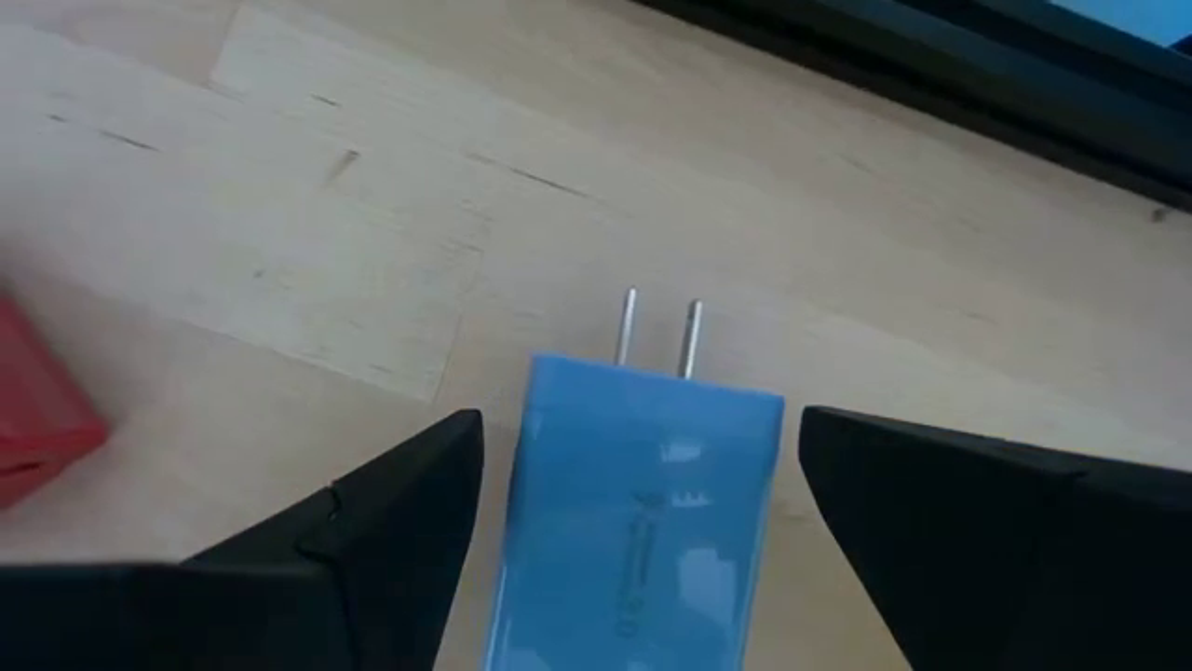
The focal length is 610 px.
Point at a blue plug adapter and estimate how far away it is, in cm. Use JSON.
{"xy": [634, 528], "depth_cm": 10.2}
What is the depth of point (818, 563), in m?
0.130
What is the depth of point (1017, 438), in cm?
13.6
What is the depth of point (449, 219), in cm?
12.8
